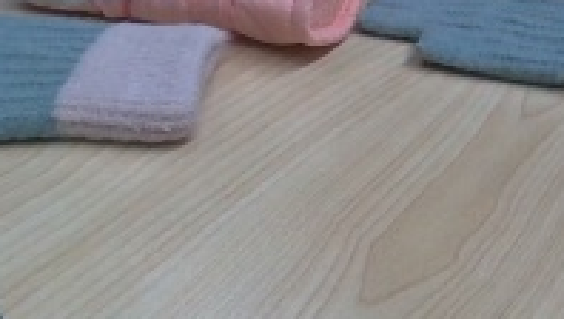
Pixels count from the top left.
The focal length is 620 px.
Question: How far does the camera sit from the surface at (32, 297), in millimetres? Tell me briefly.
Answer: About 165 millimeters from the camera.

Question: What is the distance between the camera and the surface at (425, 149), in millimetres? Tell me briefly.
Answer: 237 millimeters, roughly.

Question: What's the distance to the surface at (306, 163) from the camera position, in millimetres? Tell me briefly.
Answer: 225 millimeters, roughly.

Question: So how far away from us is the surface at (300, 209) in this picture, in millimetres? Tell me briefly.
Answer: Roughly 203 millimeters from the viewpoint.

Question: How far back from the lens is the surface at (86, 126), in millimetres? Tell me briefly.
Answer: Approximately 226 millimeters.

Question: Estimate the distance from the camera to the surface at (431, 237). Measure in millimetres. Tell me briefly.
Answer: Roughly 195 millimeters.

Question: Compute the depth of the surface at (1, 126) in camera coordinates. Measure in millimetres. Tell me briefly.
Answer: Approximately 222 millimeters.

